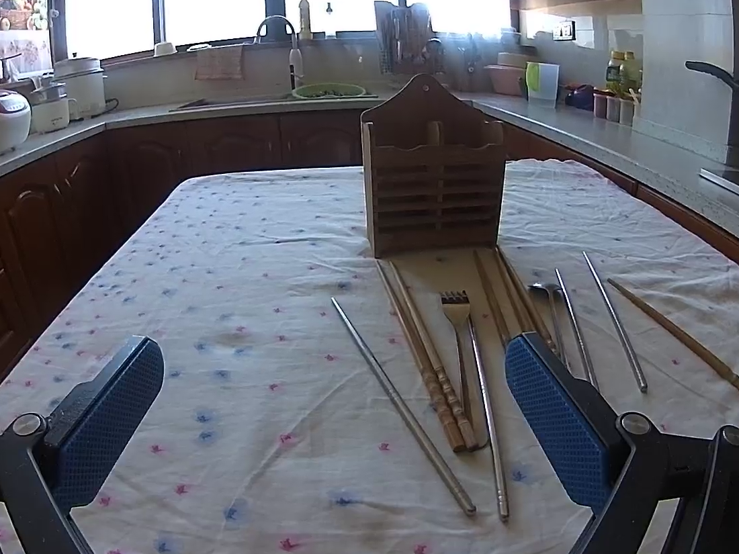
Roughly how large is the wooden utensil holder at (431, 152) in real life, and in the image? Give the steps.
Actual size ≈ 19.1 cm
Edge pixels: (428, 75), (439, 247)
Size in the image = √((439 − 428)² + (247 − 75)²) = 172 px
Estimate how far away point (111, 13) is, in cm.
192.8
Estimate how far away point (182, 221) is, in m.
0.547
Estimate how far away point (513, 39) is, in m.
1.889
